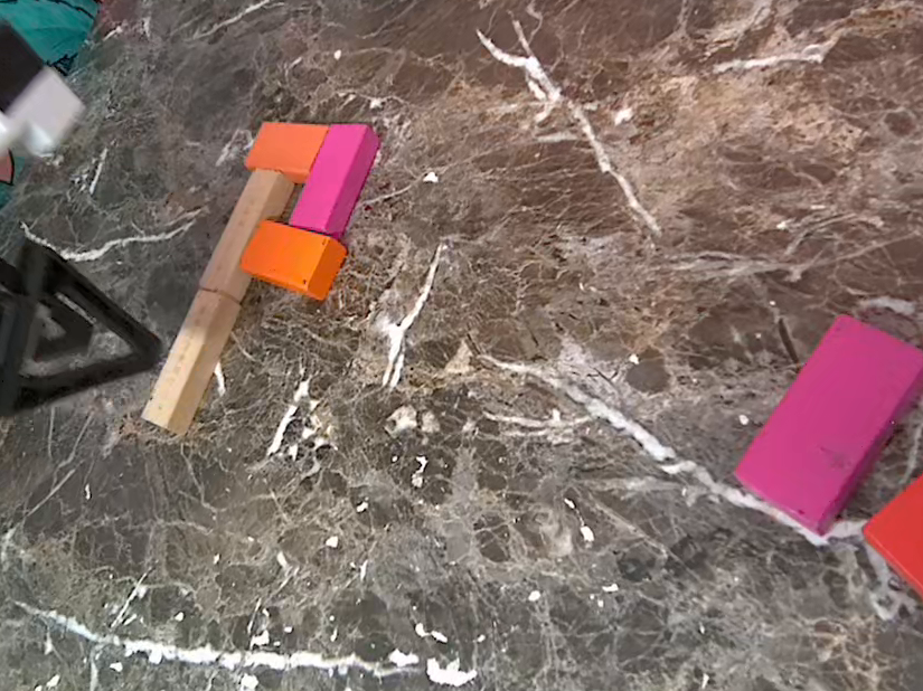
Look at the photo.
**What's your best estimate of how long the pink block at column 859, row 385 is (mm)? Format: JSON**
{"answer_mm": 61}

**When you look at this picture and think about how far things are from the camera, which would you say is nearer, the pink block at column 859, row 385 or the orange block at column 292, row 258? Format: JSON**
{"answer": "pink block"}

